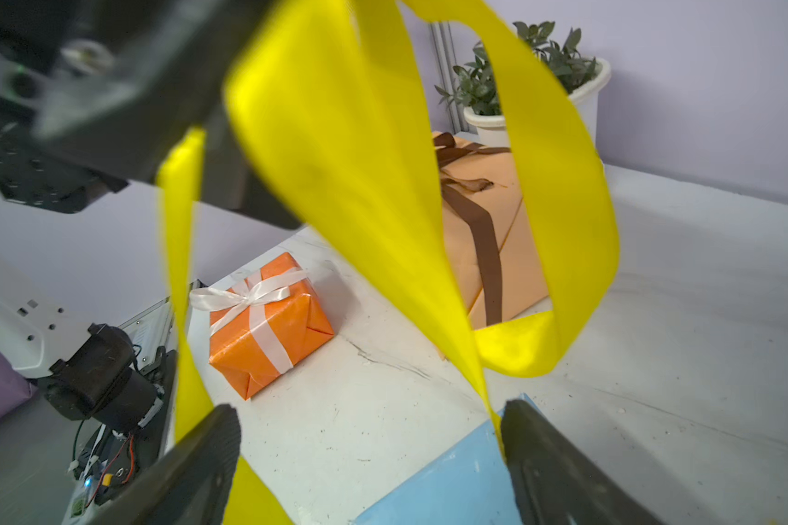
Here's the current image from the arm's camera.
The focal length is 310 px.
how much further does the gripper need to advance to be level with the dark brown ribbon bow
Report lengths in centimetres. Answer in JSON. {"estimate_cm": 18.8}
With respect to the gripper, is the dark brown ribbon bow located on the left or on the right? Answer in JSON. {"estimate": "right"}
